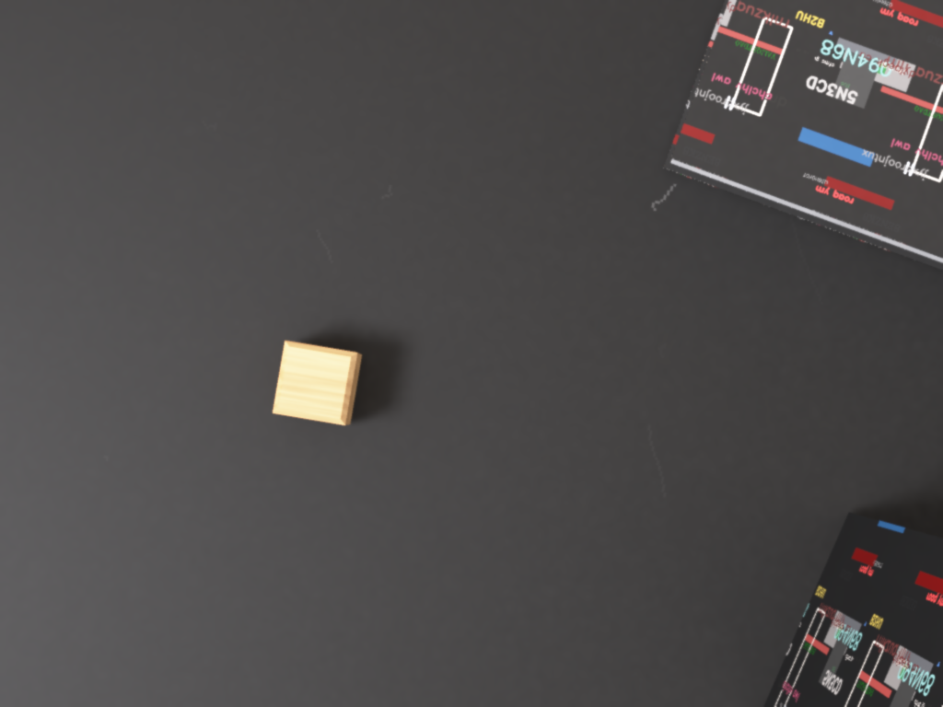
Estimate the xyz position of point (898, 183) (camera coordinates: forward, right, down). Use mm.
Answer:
(428, 118, -47)

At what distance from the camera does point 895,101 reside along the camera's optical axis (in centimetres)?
42.9

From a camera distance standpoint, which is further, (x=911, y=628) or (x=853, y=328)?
(x=853, y=328)

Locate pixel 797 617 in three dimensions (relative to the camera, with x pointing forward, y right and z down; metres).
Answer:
(0.442, 0.093, 0.075)

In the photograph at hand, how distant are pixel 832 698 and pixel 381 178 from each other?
189 mm

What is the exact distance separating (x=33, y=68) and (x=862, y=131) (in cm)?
23.6

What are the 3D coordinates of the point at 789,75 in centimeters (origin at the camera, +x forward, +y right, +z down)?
(42.9, 8.8, -7.7)

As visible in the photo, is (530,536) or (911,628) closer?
(911,628)

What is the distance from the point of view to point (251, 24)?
0.45 metres

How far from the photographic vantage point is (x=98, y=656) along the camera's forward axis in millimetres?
442

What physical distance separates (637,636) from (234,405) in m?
0.13

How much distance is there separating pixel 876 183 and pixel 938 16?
0.05 metres

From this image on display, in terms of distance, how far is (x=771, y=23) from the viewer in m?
0.43

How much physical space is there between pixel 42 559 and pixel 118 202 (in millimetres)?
104

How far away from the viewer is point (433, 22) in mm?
448

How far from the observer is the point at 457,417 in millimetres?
444

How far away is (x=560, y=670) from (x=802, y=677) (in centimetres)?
6.9

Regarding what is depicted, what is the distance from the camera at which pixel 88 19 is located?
44.8 centimetres

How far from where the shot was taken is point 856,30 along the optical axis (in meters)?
0.43

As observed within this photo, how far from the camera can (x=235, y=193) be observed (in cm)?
44.6
